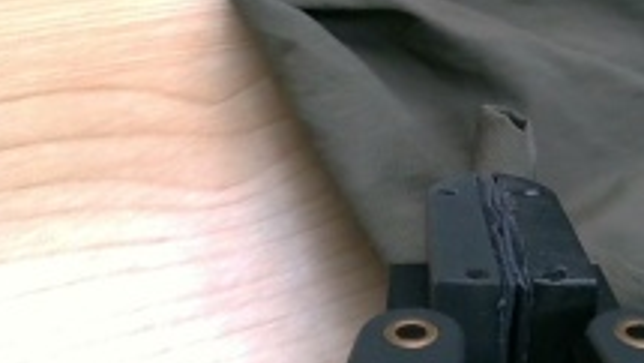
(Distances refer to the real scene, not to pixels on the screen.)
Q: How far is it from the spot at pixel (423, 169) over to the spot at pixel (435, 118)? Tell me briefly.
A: About 2.0 cm apart.
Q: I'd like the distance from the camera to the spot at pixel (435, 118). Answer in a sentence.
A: It's 17.9 cm away.
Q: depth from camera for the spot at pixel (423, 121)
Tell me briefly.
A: Looks like 17.8 cm.
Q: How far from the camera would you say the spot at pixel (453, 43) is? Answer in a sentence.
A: The camera is 18.2 cm from the spot at pixel (453, 43).
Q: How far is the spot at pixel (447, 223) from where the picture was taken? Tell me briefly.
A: About 9.3 cm.
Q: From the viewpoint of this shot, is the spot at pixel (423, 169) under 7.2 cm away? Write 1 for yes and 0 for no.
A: 0
